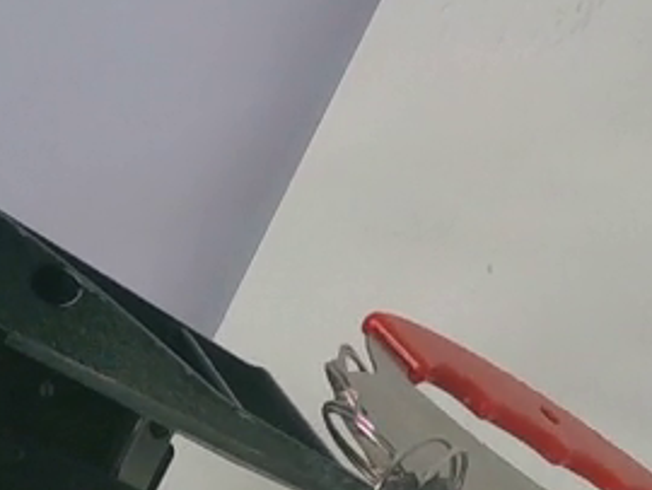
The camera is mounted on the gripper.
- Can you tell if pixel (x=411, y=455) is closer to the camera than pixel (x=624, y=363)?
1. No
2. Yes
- 2. Yes
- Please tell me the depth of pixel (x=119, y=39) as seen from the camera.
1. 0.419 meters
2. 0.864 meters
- 2. 0.864 meters
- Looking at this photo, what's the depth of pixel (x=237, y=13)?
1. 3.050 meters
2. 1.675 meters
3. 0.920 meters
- 3. 0.920 meters
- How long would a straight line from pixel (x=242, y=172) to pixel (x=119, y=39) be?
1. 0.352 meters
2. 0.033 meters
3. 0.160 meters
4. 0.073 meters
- 3. 0.160 meters
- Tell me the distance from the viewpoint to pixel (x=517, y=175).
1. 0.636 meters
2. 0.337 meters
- 1. 0.636 meters
